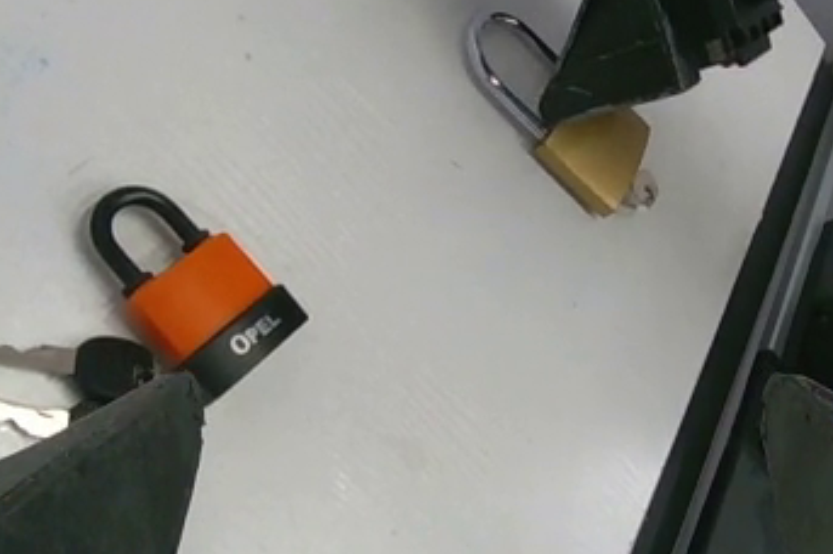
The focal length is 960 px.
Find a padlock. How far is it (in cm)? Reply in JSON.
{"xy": [212, 314], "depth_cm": 30.0}
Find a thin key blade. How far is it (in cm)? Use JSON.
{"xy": [30, 416], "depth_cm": 27.4}
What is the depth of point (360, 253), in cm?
37.1
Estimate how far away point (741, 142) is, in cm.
58.5
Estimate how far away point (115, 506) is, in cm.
11.8
